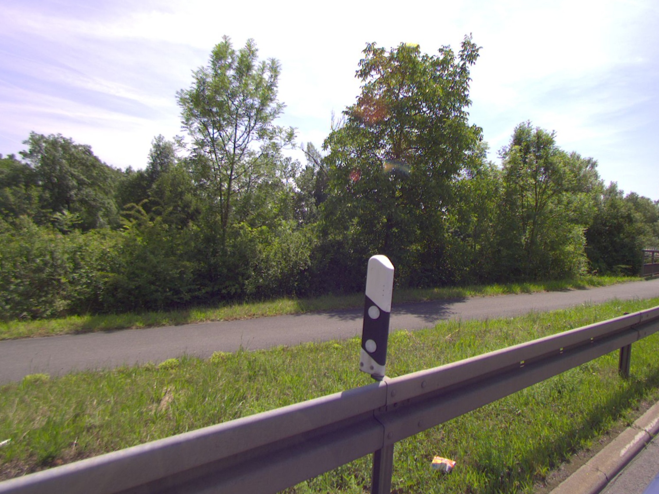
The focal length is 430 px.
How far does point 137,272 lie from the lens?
9.00 metres

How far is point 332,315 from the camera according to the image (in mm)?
8566

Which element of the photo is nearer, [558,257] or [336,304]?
[336,304]

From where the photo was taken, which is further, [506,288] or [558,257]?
[558,257]

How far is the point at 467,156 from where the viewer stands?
12.9 m

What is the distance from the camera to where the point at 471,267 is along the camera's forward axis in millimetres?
14646

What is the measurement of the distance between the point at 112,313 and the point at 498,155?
1449 centimetres

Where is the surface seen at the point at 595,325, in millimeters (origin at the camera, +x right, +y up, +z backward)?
(4577, -1307, -7416)

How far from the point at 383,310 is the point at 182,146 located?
694cm

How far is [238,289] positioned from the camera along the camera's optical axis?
11.0 meters

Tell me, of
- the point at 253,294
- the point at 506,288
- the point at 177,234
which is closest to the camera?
the point at 253,294

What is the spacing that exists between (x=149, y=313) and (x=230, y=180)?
332 cm

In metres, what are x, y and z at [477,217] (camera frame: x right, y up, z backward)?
(4.10, 0.78, -12.00)

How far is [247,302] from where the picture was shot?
10.0 m

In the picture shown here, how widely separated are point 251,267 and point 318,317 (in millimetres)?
2792

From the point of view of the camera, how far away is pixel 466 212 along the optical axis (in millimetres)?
11966

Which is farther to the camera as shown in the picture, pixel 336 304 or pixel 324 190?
pixel 324 190

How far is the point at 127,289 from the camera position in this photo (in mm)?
8881

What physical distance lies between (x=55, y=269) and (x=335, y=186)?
21.8ft

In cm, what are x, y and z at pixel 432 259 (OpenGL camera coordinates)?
(333, -39, -1397)

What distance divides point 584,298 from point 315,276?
7088mm

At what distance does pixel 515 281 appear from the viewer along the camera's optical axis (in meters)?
14.3

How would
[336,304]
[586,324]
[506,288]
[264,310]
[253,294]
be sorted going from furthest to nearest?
[506,288], [253,294], [336,304], [264,310], [586,324]
